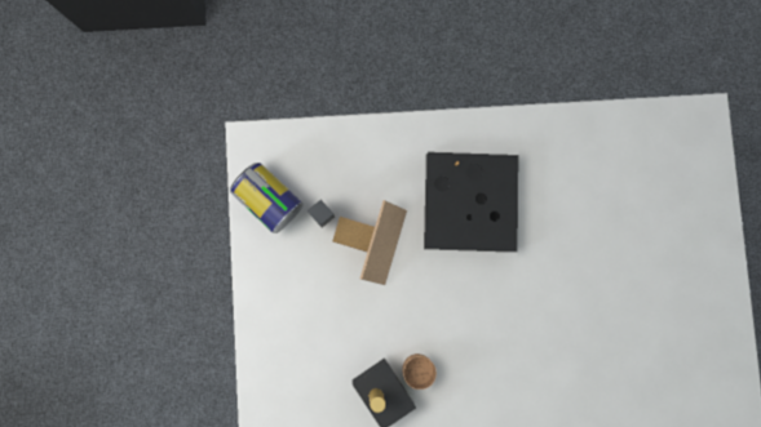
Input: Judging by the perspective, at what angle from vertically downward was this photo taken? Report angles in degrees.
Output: 5°.
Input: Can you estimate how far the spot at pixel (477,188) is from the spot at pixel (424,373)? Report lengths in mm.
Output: 336 millimetres.
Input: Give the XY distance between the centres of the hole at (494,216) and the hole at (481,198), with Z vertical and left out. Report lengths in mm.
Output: 39 millimetres.
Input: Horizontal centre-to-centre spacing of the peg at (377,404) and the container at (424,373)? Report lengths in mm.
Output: 83 millimetres.
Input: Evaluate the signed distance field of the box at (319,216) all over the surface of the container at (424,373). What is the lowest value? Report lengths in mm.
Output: 272 millimetres.
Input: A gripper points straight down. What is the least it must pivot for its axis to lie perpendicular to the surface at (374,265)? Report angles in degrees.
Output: 50°.
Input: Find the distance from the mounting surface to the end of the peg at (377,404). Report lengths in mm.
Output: 60 millimetres.
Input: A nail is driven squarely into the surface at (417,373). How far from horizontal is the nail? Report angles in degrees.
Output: 90°.
